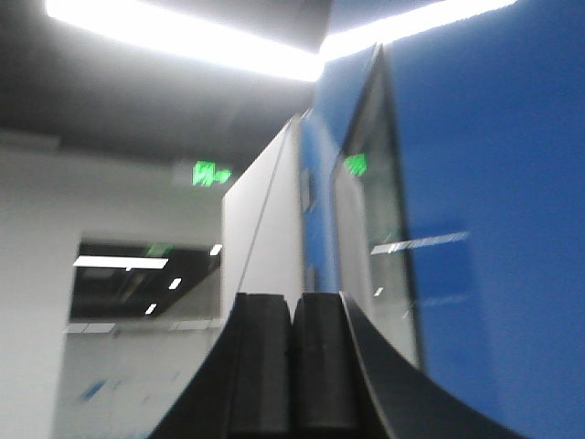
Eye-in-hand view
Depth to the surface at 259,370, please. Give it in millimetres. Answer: The surface at 259,370 appears at a camera distance of 89 mm.
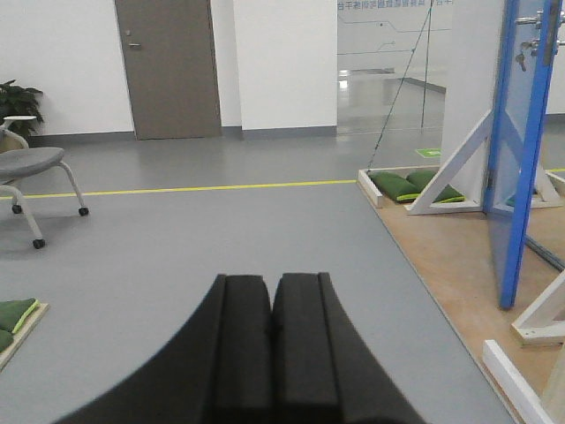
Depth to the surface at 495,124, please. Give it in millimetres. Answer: The surface at 495,124 appears at a camera distance of 2250 mm.
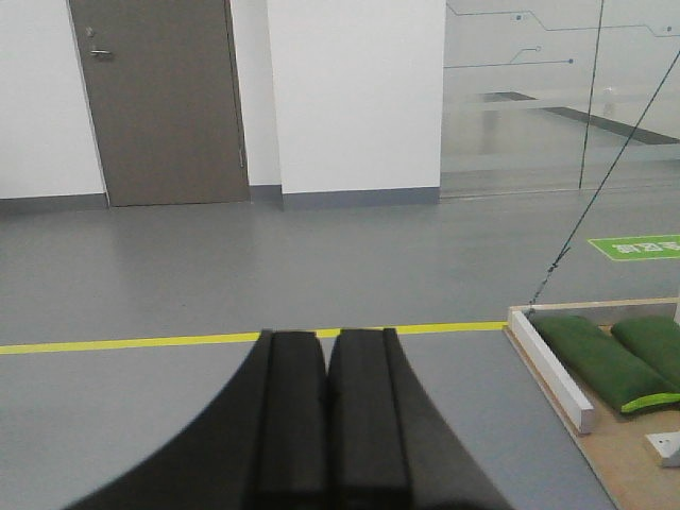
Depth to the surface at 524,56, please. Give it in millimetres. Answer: The surface at 524,56 appears at a camera distance of 3050 mm.
